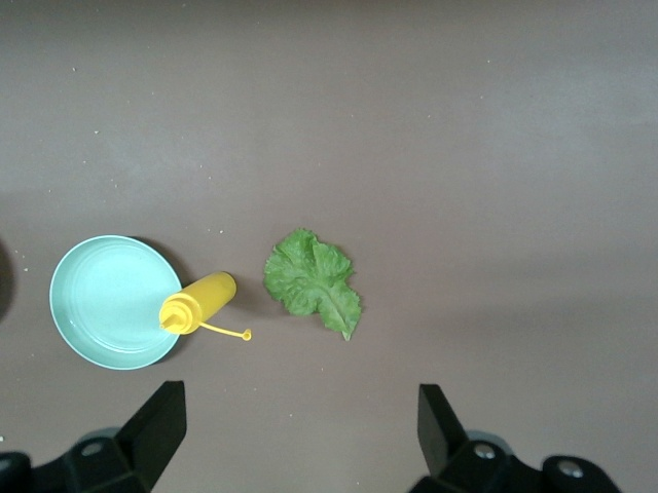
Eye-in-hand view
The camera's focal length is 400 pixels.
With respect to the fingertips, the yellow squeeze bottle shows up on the left side of the frame.
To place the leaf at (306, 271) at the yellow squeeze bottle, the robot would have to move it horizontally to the left in the image.
